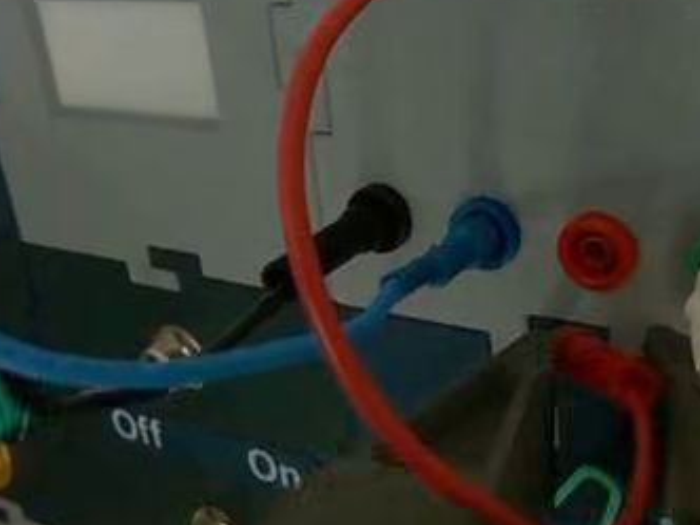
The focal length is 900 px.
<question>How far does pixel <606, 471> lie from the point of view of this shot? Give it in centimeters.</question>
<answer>Roughly 14.6 cm.</answer>
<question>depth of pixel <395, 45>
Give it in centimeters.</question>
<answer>Roughly 16.0 cm.</answer>
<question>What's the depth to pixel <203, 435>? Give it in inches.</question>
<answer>Roughly 9.5 in.</answer>
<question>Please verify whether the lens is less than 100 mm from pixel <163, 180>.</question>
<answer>No.</answer>
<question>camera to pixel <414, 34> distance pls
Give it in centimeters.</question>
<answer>Roughly 15.7 cm.</answer>
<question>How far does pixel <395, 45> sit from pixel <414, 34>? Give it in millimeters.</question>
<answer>Roughly 5 mm.</answer>
